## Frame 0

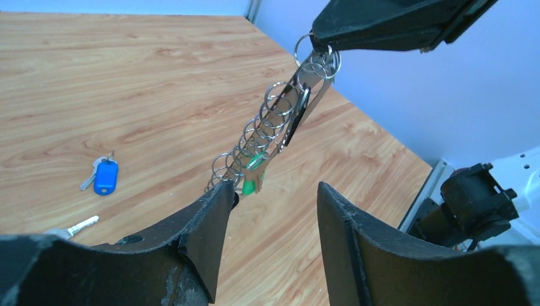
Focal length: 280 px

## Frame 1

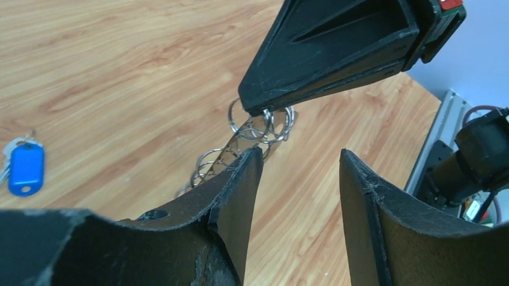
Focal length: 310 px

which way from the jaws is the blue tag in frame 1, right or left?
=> left
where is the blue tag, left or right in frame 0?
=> left
